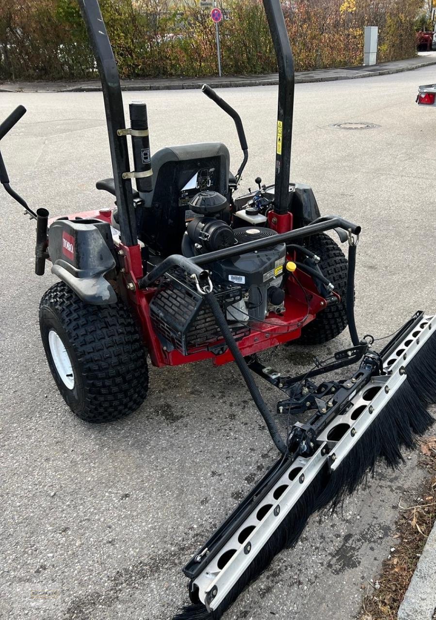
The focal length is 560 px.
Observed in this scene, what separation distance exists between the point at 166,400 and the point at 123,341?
1.79 feet

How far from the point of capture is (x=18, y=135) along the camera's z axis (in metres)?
9.35

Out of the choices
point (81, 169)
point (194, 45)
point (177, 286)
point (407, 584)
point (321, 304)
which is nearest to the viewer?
point (407, 584)

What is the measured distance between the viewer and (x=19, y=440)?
2668mm

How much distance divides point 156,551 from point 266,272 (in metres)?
1.22

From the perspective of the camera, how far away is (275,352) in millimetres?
3271

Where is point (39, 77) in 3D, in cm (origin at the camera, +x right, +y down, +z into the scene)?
(-558, -728, 1750)

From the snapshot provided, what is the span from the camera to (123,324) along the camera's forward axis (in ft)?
8.21

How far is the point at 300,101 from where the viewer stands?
12000 mm

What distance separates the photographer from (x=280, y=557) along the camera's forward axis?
2.05 m

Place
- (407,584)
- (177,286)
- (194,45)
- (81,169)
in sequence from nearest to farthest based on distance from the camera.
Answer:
(407,584) → (177,286) → (81,169) → (194,45)

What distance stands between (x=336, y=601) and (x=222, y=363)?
112 cm

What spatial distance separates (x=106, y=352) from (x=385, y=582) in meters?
1.41

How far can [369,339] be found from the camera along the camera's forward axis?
134 inches

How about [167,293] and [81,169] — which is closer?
[167,293]

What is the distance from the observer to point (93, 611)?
1874 millimetres

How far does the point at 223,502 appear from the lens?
90.3 inches

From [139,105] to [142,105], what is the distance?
0.02 meters

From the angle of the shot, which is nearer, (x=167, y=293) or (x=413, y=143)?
(x=167, y=293)

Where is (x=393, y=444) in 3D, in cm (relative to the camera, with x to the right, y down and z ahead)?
(75, 58, 239)

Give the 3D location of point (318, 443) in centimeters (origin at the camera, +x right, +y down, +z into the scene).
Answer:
(38, 50, 210)

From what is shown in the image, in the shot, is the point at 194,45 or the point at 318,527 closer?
the point at 318,527

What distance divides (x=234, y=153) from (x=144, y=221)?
5.11 meters
